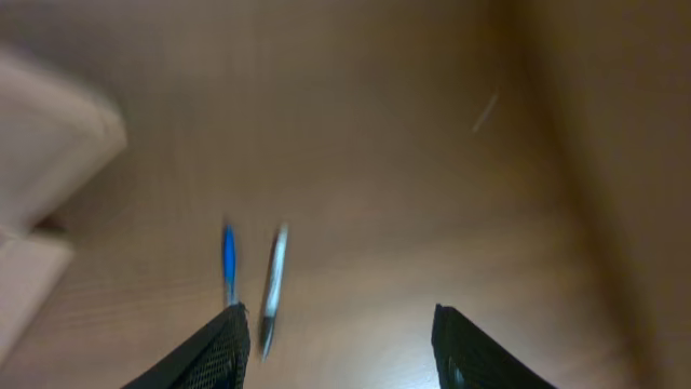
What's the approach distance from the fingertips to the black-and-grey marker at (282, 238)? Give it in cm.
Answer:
28.4cm.
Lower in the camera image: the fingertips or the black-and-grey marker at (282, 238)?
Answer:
The fingertips.
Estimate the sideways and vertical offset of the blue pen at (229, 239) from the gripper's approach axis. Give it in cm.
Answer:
13.3cm to the left / 14.6cm down.
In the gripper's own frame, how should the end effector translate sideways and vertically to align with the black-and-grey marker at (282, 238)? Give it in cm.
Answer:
7.3cm to the left / 15.0cm down.
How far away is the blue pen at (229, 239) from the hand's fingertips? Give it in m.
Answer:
0.338m.
